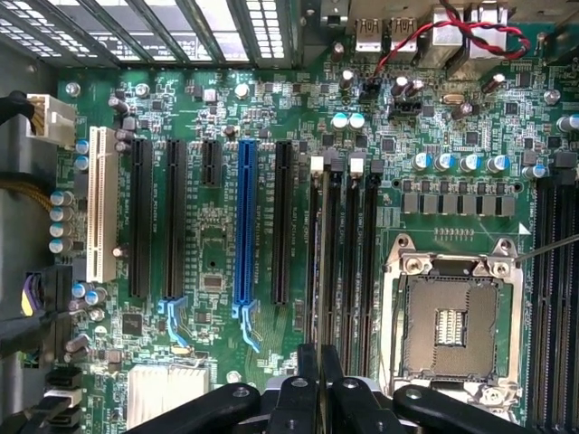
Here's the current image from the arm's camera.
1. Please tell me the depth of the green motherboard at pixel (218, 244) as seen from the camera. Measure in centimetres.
20.7 cm
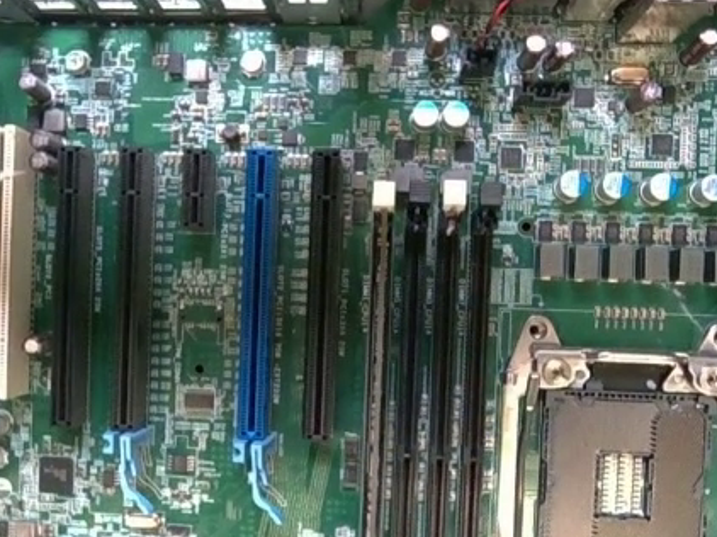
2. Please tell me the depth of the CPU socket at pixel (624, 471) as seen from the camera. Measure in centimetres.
20.9 cm
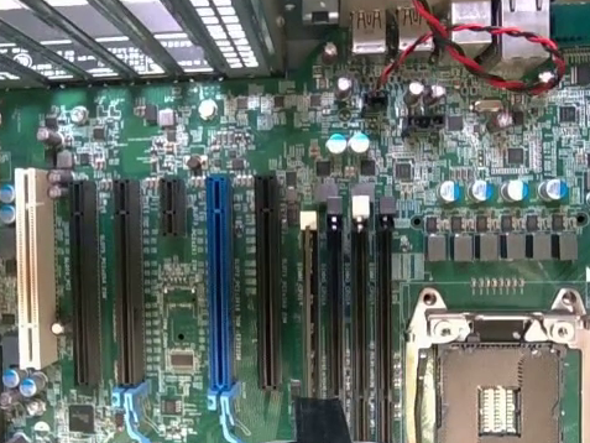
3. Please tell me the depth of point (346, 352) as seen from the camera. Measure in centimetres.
20.7 cm
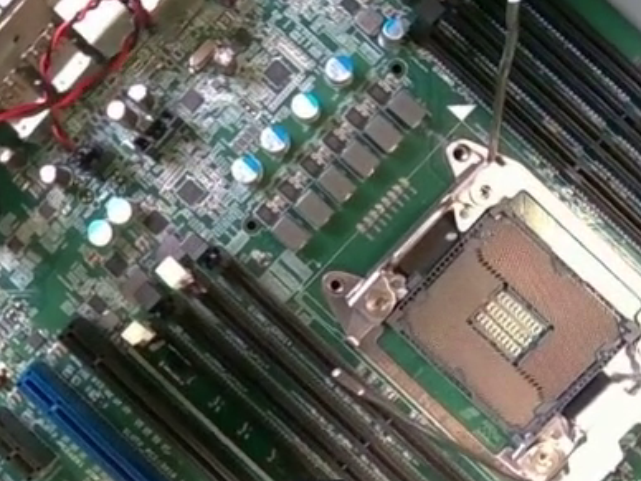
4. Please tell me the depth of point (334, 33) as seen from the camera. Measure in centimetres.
20.6 cm
